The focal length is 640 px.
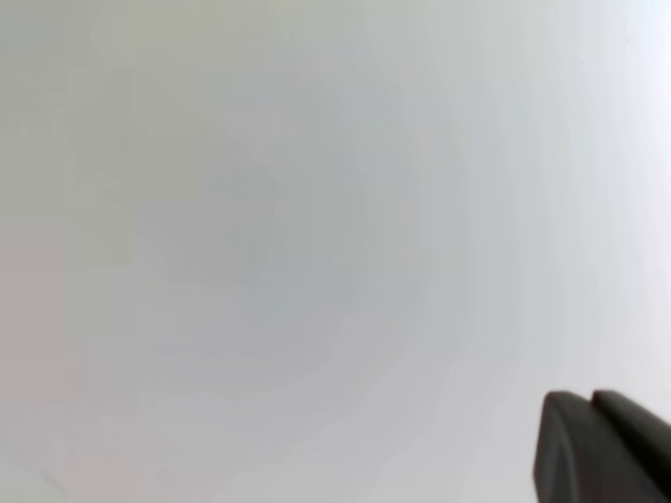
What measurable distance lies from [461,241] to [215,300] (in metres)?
0.117

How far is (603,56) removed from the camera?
0.287 metres

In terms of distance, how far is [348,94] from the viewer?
284 mm

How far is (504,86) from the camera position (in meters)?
0.287

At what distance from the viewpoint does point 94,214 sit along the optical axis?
28.7 centimetres

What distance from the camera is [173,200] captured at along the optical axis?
0.942 feet

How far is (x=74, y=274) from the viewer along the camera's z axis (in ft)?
0.952

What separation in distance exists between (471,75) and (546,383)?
0.485ft

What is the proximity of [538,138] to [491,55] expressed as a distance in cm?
4.3

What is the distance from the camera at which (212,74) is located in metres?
0.281

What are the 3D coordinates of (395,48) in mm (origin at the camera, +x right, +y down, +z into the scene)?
(32, -98, 283)

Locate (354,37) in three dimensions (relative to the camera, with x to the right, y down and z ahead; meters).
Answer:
(0.014, -0.102, 0.281)

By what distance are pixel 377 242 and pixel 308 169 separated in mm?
46

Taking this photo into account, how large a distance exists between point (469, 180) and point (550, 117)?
46 millimetres

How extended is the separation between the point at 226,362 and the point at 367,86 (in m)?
0.141

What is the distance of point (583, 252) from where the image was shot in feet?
0.978

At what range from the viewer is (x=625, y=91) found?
0.949ft

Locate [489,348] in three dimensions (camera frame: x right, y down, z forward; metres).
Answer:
(0.078, 0.037, 0.302)
